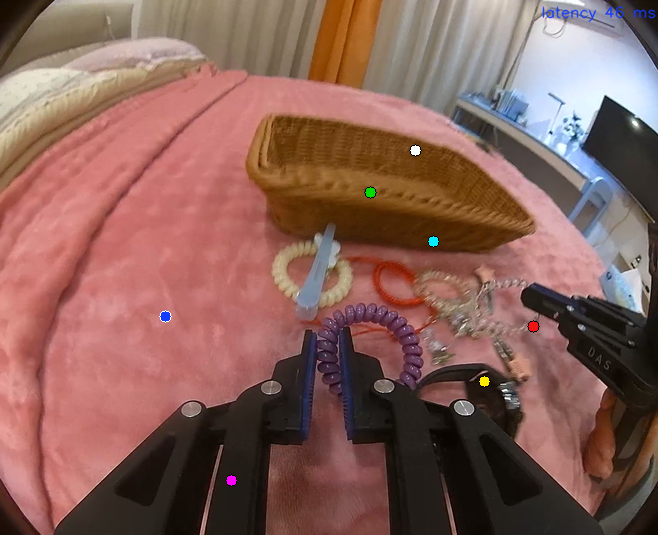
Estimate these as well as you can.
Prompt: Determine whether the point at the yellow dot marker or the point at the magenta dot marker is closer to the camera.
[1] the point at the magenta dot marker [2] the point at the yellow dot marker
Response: 1

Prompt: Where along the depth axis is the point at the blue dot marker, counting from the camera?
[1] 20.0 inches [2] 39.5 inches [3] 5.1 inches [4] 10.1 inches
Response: 3

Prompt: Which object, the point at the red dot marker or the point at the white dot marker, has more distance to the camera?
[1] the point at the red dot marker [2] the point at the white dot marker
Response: 2

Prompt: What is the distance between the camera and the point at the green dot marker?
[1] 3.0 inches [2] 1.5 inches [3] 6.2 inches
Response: 3

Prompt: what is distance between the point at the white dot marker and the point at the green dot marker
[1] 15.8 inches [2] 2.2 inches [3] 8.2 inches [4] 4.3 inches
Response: 3

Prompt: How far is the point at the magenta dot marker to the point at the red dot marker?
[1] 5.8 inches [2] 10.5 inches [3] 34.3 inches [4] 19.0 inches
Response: 2

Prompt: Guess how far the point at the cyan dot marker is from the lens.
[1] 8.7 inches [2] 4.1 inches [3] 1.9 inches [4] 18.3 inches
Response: 1

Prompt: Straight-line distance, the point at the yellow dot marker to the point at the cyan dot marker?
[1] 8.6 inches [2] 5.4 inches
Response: 2

